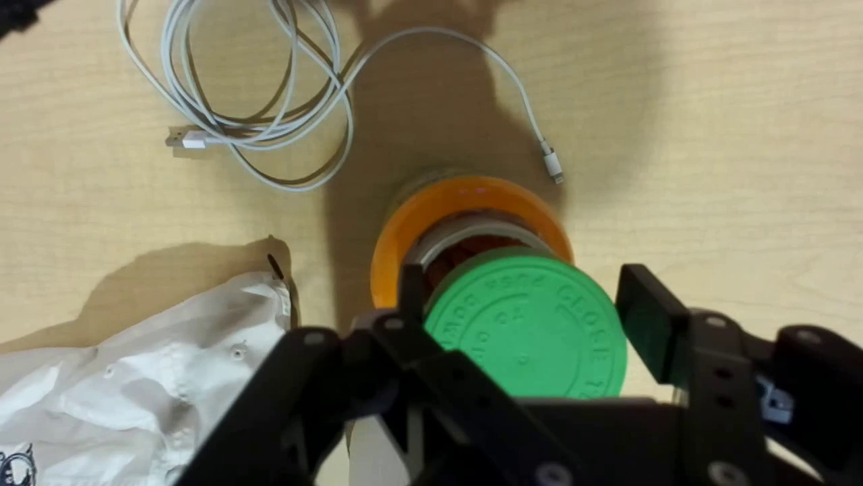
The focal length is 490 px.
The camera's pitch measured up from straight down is 11°.
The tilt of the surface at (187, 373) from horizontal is 9°.
